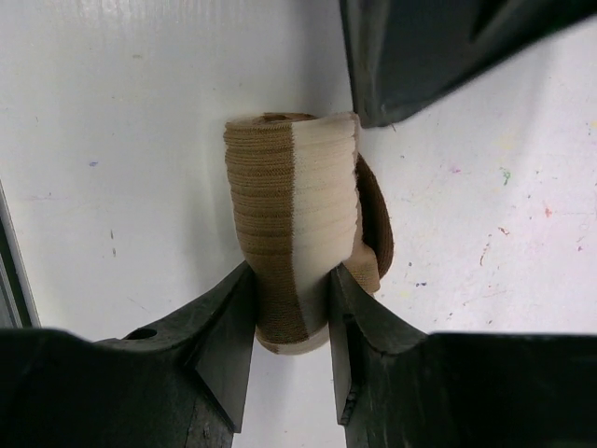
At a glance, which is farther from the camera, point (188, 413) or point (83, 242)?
point (83, 242)

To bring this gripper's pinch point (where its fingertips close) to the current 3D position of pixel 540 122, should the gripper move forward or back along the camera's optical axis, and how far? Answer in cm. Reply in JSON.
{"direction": "forward", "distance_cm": 2.3}

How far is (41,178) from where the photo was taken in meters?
0.13

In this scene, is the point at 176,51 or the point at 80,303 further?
the point at 80,303

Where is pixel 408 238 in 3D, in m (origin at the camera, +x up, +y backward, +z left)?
(-0.008, -0.181, -0.050)

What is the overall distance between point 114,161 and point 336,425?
194mm

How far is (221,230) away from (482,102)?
5.01 inches

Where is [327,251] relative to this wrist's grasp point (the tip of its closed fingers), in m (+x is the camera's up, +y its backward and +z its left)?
(0.009, 0.027, -0.013)

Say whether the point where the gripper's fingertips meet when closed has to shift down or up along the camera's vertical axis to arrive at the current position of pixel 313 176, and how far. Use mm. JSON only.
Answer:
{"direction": "up", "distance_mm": 32}

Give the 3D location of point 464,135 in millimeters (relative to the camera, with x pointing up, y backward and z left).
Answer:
(39, -166, -72)

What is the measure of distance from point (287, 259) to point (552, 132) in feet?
0.49

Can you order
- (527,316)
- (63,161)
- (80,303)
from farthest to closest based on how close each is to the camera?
(527,316)
(80,303)
(63,161)

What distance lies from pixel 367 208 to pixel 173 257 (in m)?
0.08

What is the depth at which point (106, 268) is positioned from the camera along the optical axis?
150 mm

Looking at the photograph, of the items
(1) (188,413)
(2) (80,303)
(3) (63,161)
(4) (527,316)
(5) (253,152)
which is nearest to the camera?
(1) (188,413)

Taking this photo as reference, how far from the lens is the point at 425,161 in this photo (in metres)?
0.17

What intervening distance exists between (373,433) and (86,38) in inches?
5.49

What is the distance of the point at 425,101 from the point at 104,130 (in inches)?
4.31

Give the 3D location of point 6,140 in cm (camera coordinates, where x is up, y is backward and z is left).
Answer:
(2.8, -12.4, 10.2)

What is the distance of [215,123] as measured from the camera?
0.453 ft

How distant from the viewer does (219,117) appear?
0.14m

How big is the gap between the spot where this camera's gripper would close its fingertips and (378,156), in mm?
61

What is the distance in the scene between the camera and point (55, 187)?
0.13 meters

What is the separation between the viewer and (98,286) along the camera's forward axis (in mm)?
153

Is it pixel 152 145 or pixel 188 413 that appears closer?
pixel 188 413

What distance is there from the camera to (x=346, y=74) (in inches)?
5.60

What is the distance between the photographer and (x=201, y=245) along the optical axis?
15.6 centimetres
